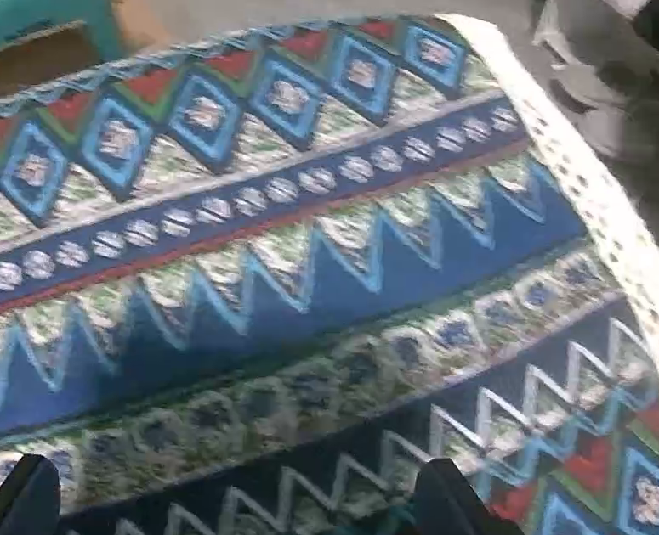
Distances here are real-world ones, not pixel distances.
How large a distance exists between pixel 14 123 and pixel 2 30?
8.17 inches

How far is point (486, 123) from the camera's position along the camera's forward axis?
0.211m

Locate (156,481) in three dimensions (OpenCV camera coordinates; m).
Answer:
(-0.053, 0.067, 0.149)

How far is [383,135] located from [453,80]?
4.3cm

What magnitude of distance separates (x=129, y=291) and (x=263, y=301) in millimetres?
48

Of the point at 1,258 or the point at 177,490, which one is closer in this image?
the point at 177,490

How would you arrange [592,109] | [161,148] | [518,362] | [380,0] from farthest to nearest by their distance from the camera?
[380,0], [592,109], [161,148], [518,362]

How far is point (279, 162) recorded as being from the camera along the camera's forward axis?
0.675ft

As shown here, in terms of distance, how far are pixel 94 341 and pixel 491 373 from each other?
0.449 ft

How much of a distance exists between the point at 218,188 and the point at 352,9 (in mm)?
881

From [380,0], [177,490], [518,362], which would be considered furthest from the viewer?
[380,0]

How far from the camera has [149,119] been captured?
19.7cm

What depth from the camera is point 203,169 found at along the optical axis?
19.8 cm

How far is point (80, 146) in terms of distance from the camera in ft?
0.620

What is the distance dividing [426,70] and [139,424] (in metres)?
0.183

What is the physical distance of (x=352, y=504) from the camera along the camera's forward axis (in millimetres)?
152

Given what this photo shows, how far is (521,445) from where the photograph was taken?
0.159 meters

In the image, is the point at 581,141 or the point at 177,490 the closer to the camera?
the point at 177,490

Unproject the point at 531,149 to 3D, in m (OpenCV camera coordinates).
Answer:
(0.086, -0.051, 0.208)

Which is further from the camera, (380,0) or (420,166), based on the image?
(380,0)

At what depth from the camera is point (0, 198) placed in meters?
0.178

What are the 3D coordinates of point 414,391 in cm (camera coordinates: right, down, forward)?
(2.9, 4.0, 16.9)

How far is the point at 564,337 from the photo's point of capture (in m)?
0.171
